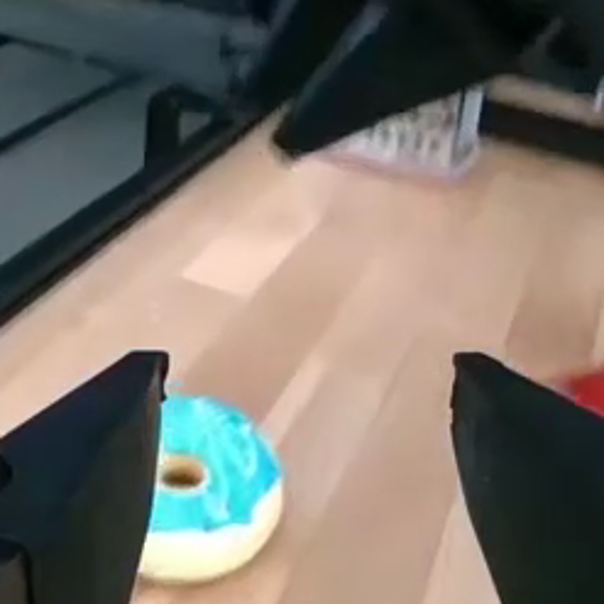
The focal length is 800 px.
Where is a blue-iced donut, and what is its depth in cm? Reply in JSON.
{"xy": [218, 473], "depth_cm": 31.6}
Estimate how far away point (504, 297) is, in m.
0.495
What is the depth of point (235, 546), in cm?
29.7
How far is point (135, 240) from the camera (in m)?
0.505
